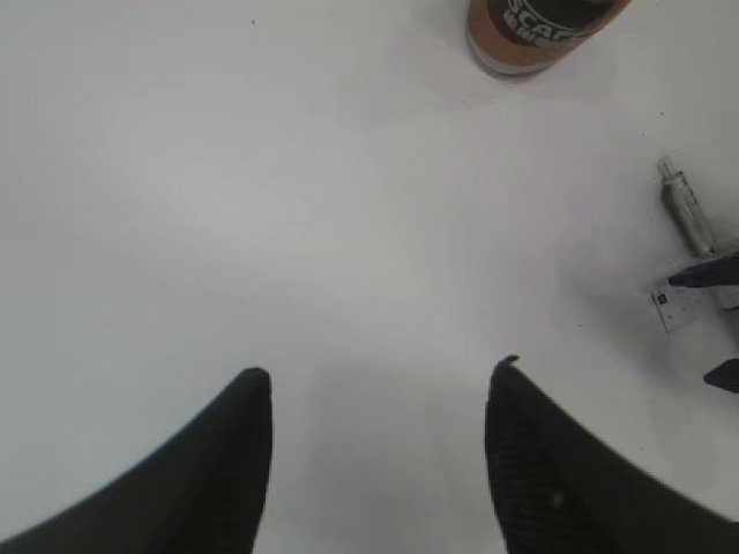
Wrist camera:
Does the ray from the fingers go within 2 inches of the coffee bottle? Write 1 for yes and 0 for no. 0
